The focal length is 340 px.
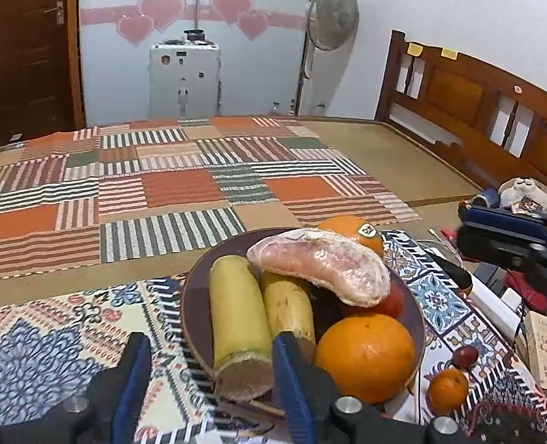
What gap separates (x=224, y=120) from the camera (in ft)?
4.249

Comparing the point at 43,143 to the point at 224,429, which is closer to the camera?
the point at 224,429

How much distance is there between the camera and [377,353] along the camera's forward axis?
0.174 metres

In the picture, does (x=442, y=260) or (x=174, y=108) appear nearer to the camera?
(x=442, y=260)

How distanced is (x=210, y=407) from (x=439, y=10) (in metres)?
1.752

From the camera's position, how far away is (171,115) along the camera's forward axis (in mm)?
1666

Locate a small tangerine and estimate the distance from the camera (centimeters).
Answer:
[448,389], 20.1 centimeters

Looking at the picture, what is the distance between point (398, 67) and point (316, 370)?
1804 millimetres

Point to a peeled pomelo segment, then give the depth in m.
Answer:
[322, 269], 0.229 m

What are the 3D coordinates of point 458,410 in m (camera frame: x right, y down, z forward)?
(0.157, 0.142, 0.209)

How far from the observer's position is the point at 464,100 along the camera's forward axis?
123.9cm

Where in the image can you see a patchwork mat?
(158, 192)

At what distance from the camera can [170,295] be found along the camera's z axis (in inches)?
10.67

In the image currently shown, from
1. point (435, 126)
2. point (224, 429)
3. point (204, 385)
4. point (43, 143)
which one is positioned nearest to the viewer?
point (224, 429)

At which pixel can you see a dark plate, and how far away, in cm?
(193,334), 21.3 cm

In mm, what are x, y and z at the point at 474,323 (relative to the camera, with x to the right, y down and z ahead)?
(214, 97, 293)

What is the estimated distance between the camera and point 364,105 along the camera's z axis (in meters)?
1.857

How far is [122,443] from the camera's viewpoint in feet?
0.187

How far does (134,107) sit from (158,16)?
1.965ft

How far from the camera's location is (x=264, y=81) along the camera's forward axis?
7.050ft

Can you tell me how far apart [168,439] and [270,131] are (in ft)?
3.889
